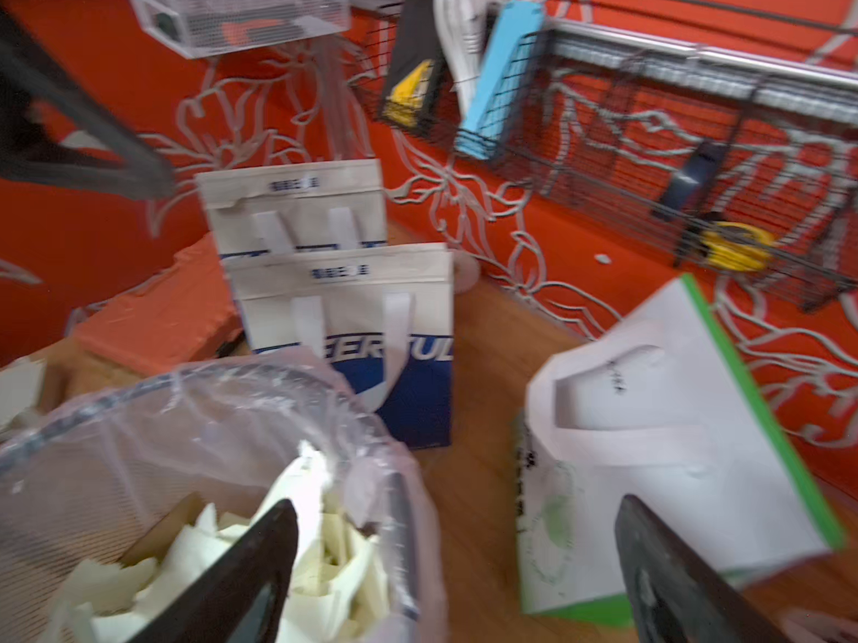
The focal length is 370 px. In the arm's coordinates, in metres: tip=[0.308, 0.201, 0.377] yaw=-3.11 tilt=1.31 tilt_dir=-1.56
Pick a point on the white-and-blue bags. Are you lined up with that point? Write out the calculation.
White-and-blue bags: pixel (353, 327)
Where the gripper would land if it went straight down: (445, 618)
Offset right in the picture ≈ -0.098 m
Offset up in the picture ≈ 0.227 m
Picture right, in the arm's axes = (cos(yaw), sin(yaw)) = (cos(-3.11), sin(-3.11)) = (-1.000, -0.032)
Picture up, in the arm's axes = (-sin(yaw), cos(yaw)) = (0.032, -1.000)
Move = offset right * picture right + offset up * picture up = -0.098 * (-1.000, -0.032) + 0.227 * (0.032, -1.000) = (0.105, -0.224) m
New position = tip + move = (0.308, 0.201) + (0.105, -0.224) = (0.413, -0.023) m
Distance to move = sqrt(0.105^2 + (-0.224)^2) = 0.247 m
Lined up (within 0.02 m)? 0.247 >= 0.02, so no
